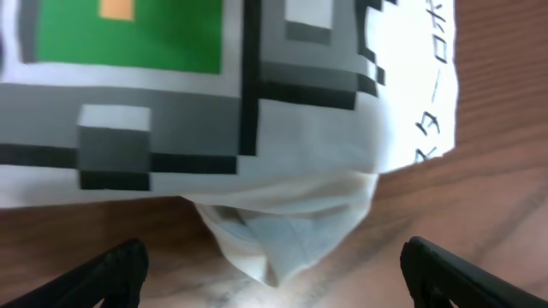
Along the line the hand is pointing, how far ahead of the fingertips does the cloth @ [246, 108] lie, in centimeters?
1.2 centimeters

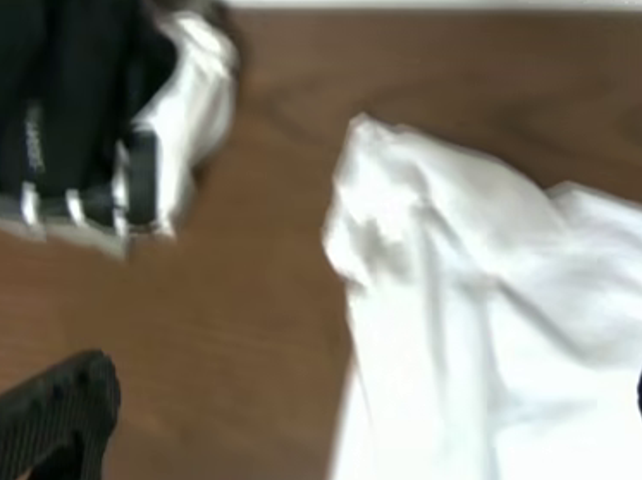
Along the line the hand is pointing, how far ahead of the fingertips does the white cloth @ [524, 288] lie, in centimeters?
23.1 centimeters

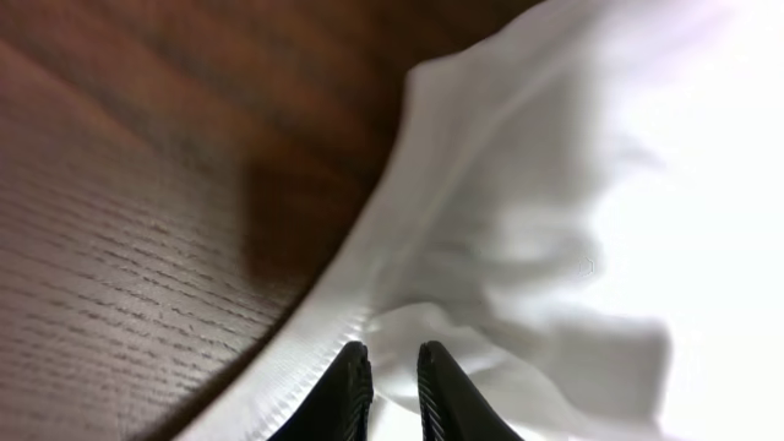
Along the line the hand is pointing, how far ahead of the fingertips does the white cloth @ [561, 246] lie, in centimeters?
3.7 centimeters

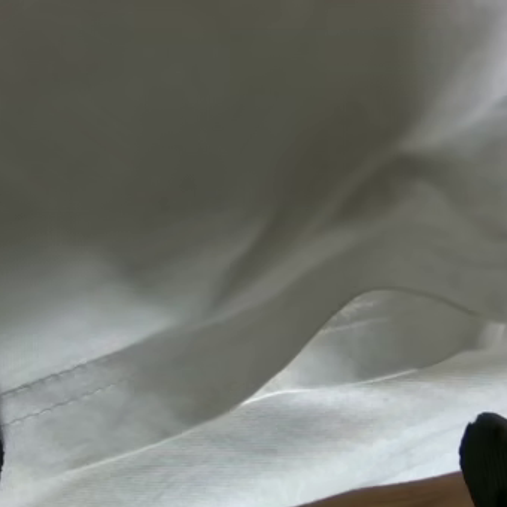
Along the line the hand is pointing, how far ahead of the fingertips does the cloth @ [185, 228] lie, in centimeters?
3.0 centimeters

